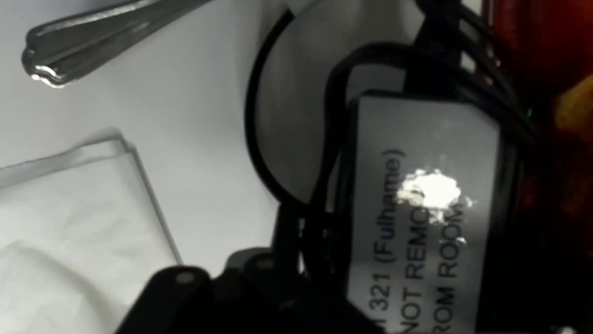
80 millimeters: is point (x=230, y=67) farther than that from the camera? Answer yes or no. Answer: yes
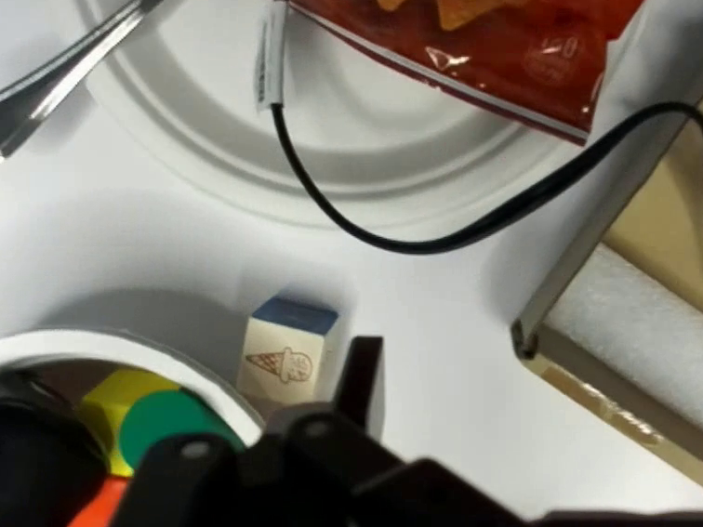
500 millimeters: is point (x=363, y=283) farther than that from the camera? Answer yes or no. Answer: no
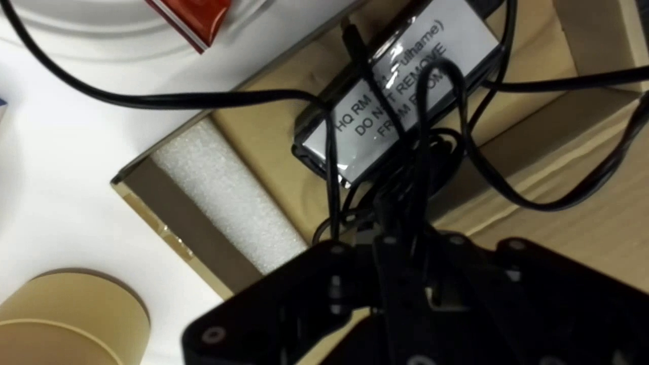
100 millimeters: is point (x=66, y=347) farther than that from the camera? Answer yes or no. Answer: yes
